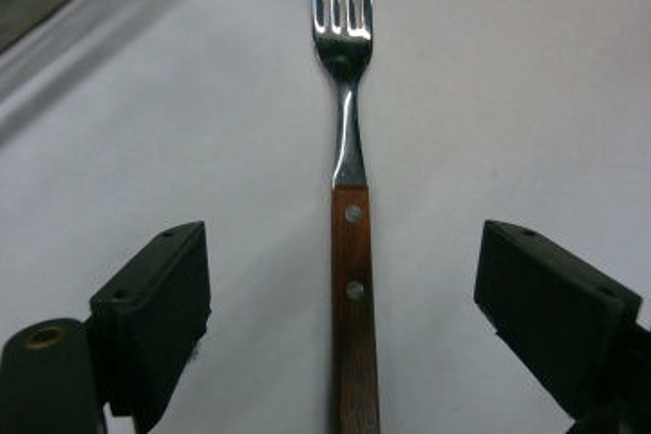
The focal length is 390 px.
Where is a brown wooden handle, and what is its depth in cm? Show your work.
Location: (357, 391)
Endpoints: (334, 311), (374, 309)
Apparent size = √((374 − 334)² + (311 − 309)²) = 40 px
Physical size ≈ 1.4 cm
Distance from the camera = focal length × physical size ÷ apparent size = 390 × 1.4 ÷ 40 = 13.7 cm
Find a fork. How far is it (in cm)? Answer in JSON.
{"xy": [342, 35], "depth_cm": 15.6}
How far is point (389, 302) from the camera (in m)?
0.15
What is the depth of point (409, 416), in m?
0.14
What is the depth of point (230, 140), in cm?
14.8
